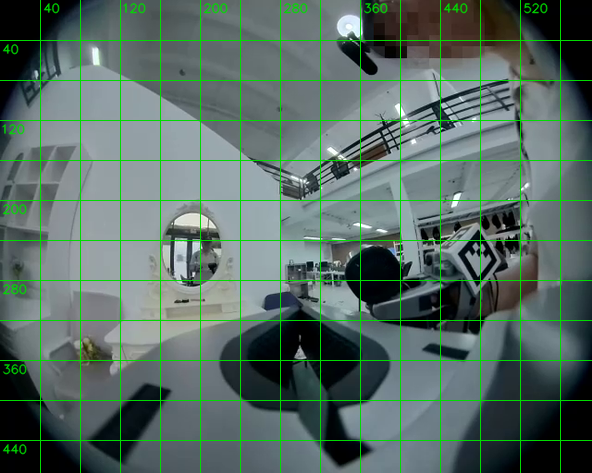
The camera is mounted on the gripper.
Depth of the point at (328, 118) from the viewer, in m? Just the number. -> 3.12
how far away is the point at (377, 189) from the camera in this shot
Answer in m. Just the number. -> 2.30
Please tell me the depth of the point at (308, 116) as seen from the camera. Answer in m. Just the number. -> 3.29
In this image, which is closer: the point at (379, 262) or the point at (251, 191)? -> point at (379, 262)
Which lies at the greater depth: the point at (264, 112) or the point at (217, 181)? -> point at (264, 112)
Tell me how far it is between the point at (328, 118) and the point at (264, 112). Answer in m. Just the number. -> 1.78
